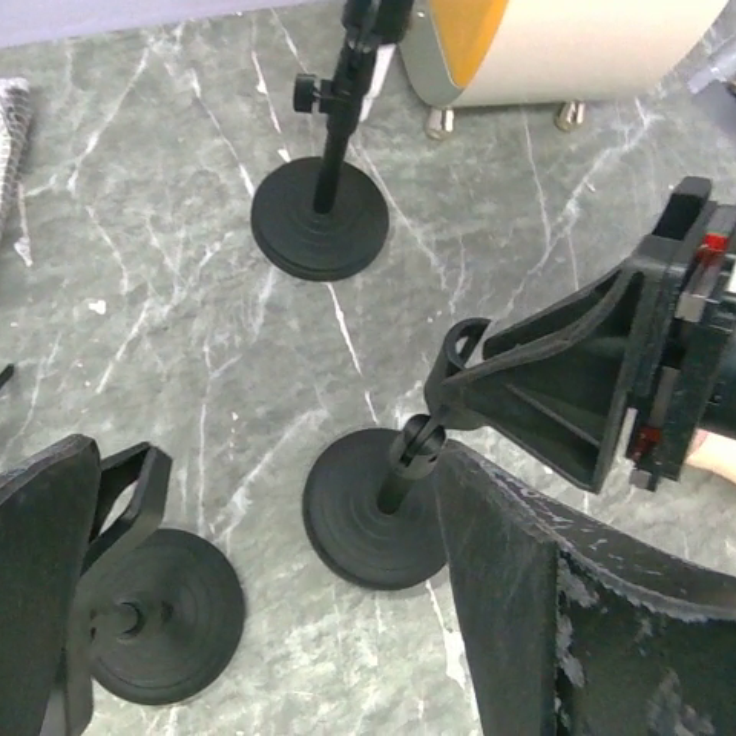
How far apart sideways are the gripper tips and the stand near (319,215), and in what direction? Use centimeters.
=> 2.4 cm right.
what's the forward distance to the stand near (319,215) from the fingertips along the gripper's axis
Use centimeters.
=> 35.0 cm.
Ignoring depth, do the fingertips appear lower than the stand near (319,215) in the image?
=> Yes.
